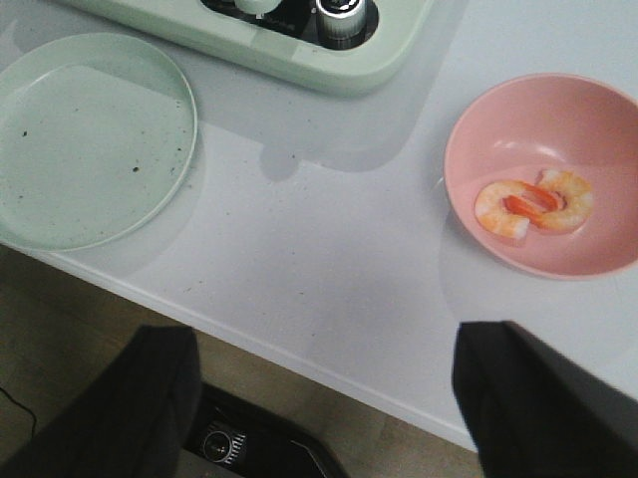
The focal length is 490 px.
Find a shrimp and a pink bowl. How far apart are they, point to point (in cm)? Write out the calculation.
Shrimp: at (510, 224), depth: about 33.0 cm
Pink bowl: at (534, 123), depth: about 33.9 cm
Offset in the image plane: about 7.2 cm
Depth offset = 33.9 - 33.0 = 0.9 cm
Distance = sqrt(offset in the image plane^2 + depth offset^2) = sqrt(7.2^2 + 0.9^2) = 7.3 cm
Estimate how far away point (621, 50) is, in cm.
38.7
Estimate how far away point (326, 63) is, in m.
0.332
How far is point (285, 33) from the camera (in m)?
0.342
